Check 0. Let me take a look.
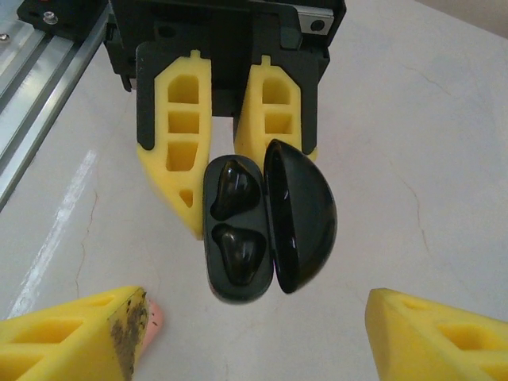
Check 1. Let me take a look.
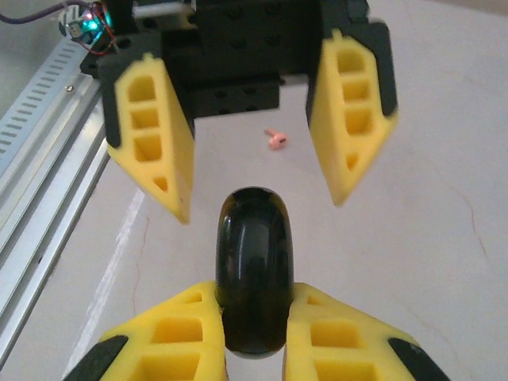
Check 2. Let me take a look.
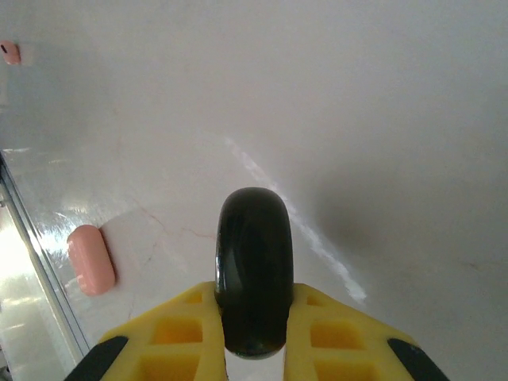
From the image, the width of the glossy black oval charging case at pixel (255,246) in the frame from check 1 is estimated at 2 cm.
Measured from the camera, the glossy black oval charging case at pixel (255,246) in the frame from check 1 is 8 cm away.
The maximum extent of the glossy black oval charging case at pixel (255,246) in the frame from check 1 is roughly 4 cm.
